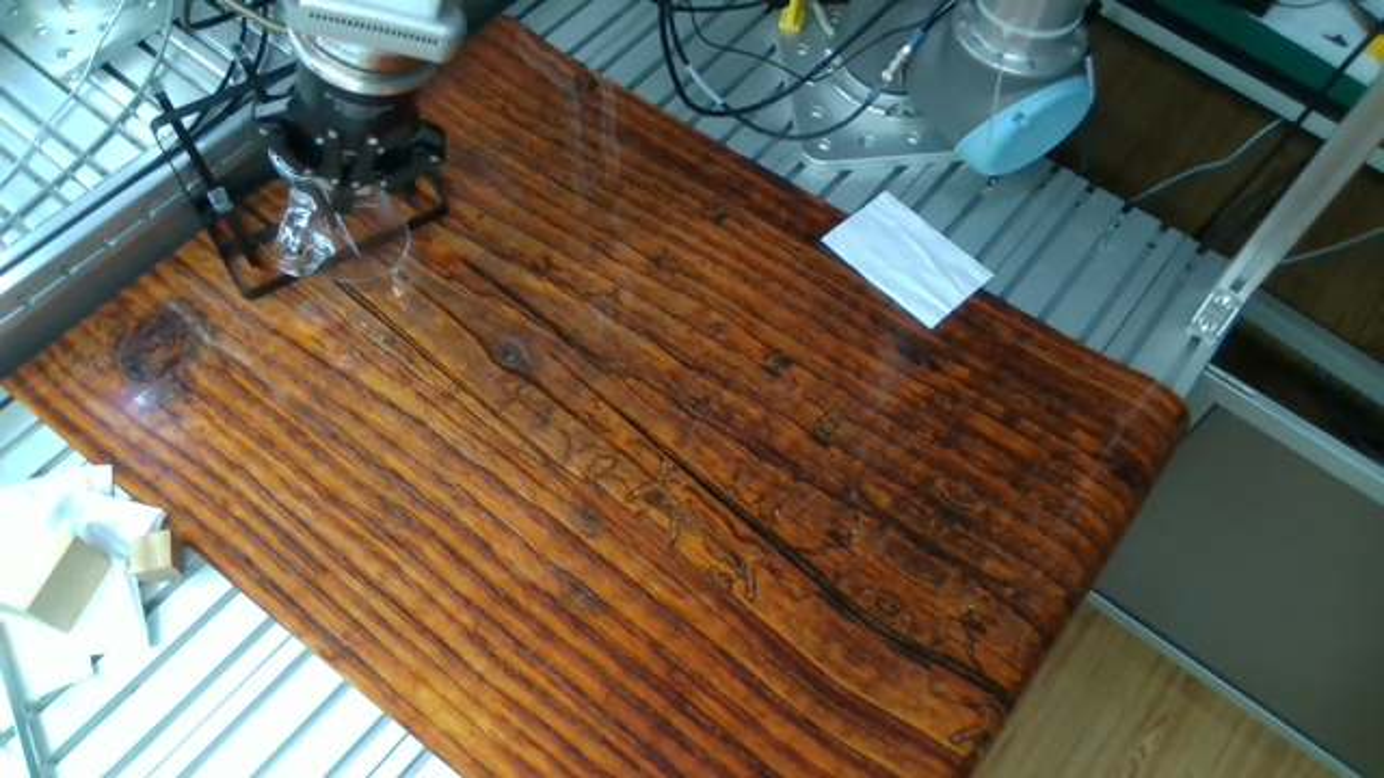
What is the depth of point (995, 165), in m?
0.89
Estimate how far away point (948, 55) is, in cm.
86.2
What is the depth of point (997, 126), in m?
0.85
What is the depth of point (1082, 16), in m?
0.78
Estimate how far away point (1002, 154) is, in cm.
87.2
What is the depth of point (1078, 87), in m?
0.84
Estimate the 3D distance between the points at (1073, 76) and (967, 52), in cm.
9.2
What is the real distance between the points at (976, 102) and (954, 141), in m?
0.05
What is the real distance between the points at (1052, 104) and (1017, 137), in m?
0.04
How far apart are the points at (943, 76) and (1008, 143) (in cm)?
8.3
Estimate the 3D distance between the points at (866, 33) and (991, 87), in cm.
16.5
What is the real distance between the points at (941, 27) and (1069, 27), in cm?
12.7
